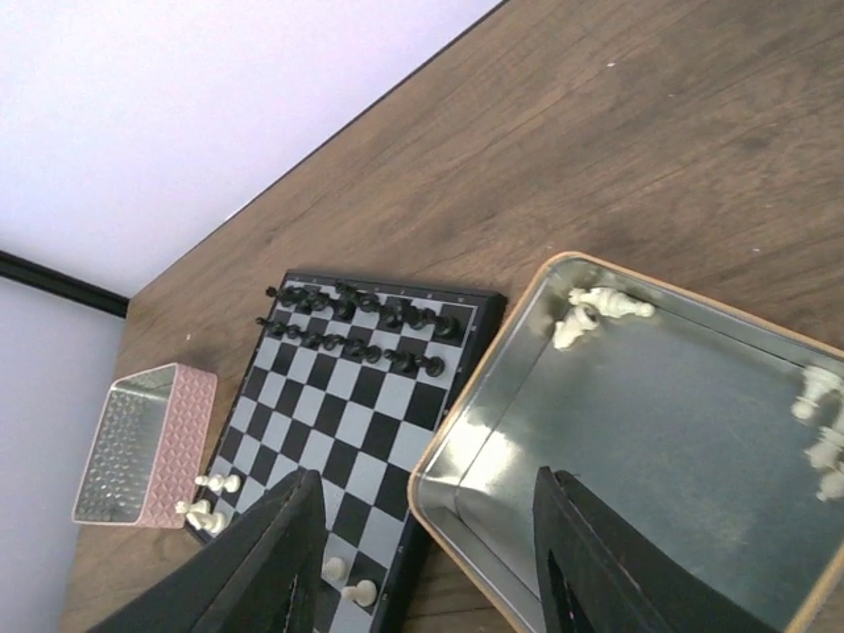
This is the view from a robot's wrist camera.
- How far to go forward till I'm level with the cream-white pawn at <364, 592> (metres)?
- 0.161 metres
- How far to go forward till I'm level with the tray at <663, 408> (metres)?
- 0.170 metres
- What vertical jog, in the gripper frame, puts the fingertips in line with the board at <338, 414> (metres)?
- Down by 0.184 metres
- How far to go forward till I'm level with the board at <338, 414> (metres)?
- 0.281 metres
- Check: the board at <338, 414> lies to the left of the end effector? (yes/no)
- Yes
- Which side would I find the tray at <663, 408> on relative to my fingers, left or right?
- Right
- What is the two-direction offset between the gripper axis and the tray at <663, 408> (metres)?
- Right by 0.134 metres, then down by 0.098 metres
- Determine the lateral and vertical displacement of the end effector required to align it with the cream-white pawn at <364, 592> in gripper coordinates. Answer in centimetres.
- Left by 4.1 centimetres, then down by 24.3 centimetres
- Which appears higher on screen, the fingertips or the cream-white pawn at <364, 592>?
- The fingertips
